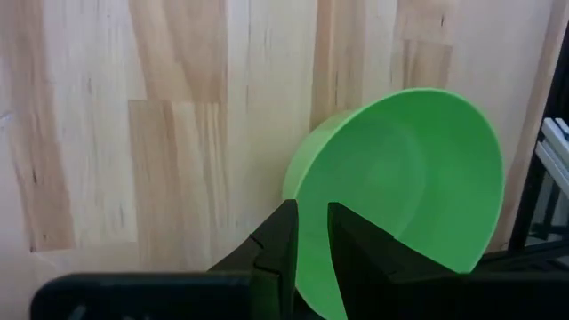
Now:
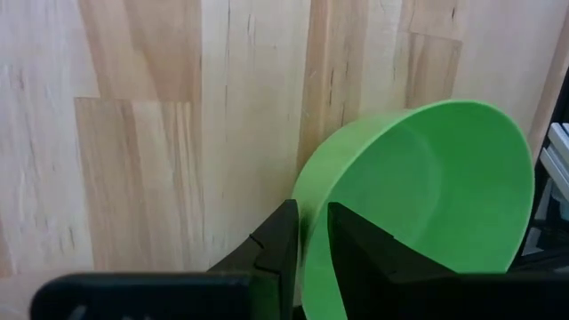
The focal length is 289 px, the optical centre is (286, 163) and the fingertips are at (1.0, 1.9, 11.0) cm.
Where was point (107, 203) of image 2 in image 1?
[150, 189]
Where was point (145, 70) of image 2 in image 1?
[182, 76]
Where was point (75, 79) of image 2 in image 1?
[128, 85]
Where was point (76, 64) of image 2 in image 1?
[130, 73]
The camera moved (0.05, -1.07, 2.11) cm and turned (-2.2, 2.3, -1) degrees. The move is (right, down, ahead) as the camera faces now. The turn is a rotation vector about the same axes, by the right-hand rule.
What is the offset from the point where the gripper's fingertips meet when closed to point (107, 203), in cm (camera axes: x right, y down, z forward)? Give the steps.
Match in image 1: (150, 189)
Lens distortion: small
Without the rotation = (150, 189) rotated by (2.2, -2.3, 1) degrees = (136, 176)
Disparity in x = 136 − 107 = 29 px
Pixels from centre = 136 − 286 = -150 px
Depth = (focal length × move right − pixels from centre × move ahead) ÷ disparity = (289 × 0.05 − (-150) × 2.11) ÷ 29 = (14.45 − (-316.5)) ÷ 29 = 330.95 ÷ 29 = 11.4 cm
Right of the camera = (x − centre x) × depth ÷ focal length = (107 − 286) × 11.4 ÷ 289 = -7.1 cm
Down from the camera = (y − centre y) × depth ÷ focal length = (203 − 163) × 11.4 ÷ 289 = 1.6 cm
Offset = (right, down, depth) − fingertips = (-7.1, 1.6, 11.4) − (1.0, 1.9, 11.0) = (-8.1, -0.3, 0.4) cm
Between the fingers? no
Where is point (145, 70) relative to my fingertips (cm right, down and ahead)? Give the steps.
Match in image 1: (182, 76)
Lens distortion: small
Without the rotation = (182, 76) rotated by (2.2, -2.3, 1) degrees = (169, 60)
Disparity in x = 169 − 145 = 24 px
Pixels from centre = 169 − 286 = -117 px
Depth = (focal length × move right − pixels from centre × move ahead) ÷ disparity = (289 × 0.05 − (-117) × 2.11) ÷ 24 = (14.45 − (-246.87)) ÷ 24 = 261.32 ÷ 24 = 10.9 cm
Right of the camera = (x − centre x) × depth ÷ focal length = (145 − 286) × 10.9 ÷ 289 = -5.3 cm
Down from the camera = (y − centre y) × depth ÷ focal length = (70 − 163) × 10.9 ÷ 289 = -3.5 cm
Offset = (right, down, depth) − fingertips = (-5.3, -3.5, 10.9) − (1.0, 1.9, 11.0) = (-6.3, -5.4, -0.1) cm
Between the fingers? no
